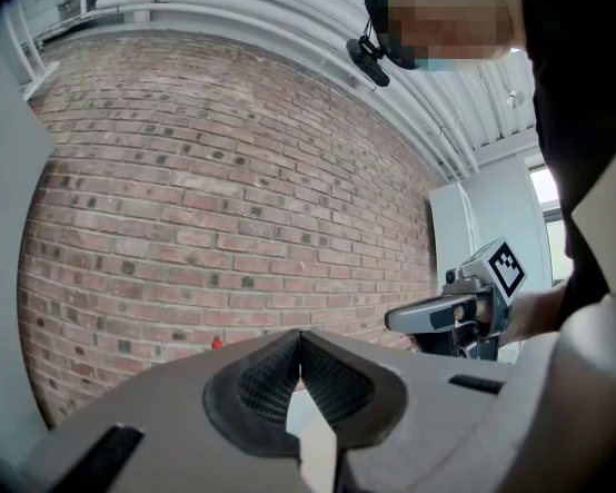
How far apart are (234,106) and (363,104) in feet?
3.500

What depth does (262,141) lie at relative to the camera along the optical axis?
1.949 ft

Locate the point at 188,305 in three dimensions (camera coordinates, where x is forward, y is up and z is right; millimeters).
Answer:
(404, -172, -346)

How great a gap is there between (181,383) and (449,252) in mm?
1523

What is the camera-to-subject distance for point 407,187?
3.794 feet

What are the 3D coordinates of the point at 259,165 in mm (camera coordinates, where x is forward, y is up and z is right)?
(575, 305, -177)

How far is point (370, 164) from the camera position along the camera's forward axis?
3.091 feet

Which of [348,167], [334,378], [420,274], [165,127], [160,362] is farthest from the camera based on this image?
[420,274]

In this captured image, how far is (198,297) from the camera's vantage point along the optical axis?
421 mm

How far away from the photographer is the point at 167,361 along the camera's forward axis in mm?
338

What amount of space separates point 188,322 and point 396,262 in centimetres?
102.8

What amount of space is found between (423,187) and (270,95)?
142.9 cm

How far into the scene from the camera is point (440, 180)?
177.5cm

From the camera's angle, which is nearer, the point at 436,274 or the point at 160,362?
the point at 160,362

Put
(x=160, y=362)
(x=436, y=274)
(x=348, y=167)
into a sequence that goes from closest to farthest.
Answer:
(x=160, y=362), (x=348, y=167), (x=436, y=274)

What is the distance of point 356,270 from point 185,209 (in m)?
0.710

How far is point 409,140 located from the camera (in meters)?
1.429

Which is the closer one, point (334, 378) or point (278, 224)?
point (334, 378)

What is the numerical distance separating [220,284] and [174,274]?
142 millimetres

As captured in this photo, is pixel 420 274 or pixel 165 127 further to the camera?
pixel 420 274

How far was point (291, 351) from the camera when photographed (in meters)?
0.095

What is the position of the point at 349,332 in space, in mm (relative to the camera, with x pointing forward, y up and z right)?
(688, -379, 189)

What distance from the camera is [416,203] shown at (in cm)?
120.3
